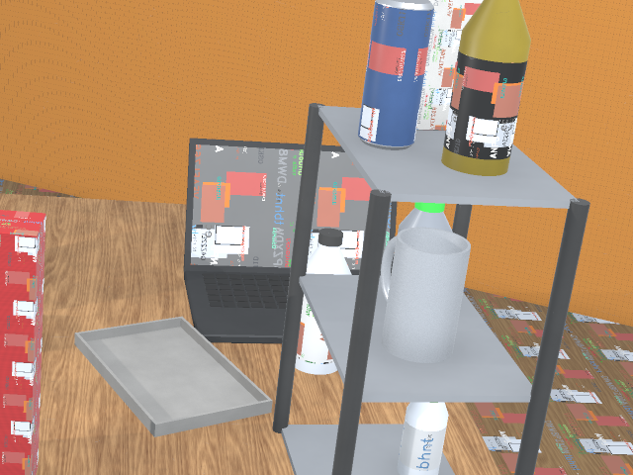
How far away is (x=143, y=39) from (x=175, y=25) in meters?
0.12

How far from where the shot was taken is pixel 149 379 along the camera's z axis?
4.547 ft

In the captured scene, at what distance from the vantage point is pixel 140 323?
1496mm

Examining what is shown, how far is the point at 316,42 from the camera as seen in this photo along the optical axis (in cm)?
344.2

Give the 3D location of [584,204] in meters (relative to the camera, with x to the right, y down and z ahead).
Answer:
(0.225, -0.028, 0.975)

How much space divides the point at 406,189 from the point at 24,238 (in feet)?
1.14

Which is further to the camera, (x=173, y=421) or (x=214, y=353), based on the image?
(x=214, y=353)

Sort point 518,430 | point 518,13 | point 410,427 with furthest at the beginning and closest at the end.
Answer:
point 518,430
point 410,427
point 518,13

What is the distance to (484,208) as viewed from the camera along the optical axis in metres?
3.43

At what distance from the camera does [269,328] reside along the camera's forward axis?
1.53 metres

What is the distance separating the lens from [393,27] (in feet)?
3.34

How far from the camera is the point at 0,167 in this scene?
3.95m

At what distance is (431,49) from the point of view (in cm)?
110.8

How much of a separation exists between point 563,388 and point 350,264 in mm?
1412

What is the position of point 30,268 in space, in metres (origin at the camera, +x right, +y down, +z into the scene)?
(-0.259, 0.028, 1.052)

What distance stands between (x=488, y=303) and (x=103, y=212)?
5.814 feet

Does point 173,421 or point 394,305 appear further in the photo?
point 173,421
